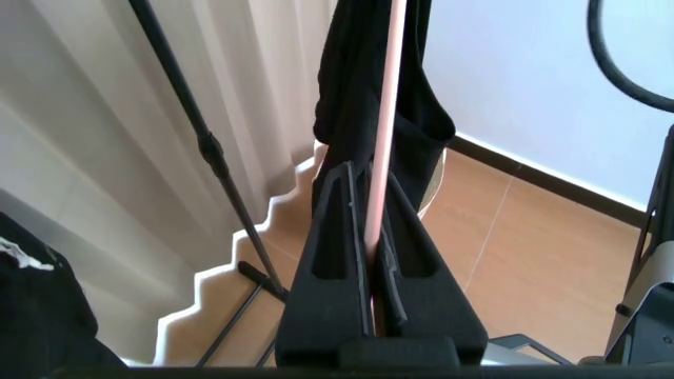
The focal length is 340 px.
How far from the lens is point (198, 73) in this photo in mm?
772

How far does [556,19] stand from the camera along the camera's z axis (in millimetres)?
1002

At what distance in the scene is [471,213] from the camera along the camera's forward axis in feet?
4.649

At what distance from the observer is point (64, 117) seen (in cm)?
57.6

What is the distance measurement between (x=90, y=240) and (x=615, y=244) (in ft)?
5.573

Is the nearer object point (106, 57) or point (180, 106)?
point (106, 57)

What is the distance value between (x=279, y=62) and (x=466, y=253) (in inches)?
37.89

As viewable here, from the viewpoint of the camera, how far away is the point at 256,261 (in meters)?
1.317

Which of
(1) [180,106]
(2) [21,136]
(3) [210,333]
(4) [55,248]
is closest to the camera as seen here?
(2) [21,136]

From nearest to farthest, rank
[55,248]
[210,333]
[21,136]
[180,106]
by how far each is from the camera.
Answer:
[21,136] < [55,248] < [180,106] < [210,333]

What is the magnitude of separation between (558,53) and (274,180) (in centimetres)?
105.6

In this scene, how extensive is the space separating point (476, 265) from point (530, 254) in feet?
0.713

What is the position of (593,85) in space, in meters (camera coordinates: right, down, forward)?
(0.818, -0.326, 1.065)

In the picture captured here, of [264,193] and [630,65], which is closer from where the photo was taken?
[630,65]

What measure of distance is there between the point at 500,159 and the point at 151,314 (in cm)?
146.6

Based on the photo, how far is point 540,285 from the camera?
1235 millimetres

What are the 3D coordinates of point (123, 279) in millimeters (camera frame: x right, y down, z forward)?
(-516, 222, 846)

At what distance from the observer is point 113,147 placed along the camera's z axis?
674 millimetres

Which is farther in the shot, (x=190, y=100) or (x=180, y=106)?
(x=180, y=106)

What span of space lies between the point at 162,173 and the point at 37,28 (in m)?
0.380

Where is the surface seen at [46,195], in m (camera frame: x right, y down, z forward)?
(-0.491, 0.010, 0.589)

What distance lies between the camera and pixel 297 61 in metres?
1.099

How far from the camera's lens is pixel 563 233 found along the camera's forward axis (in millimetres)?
1347
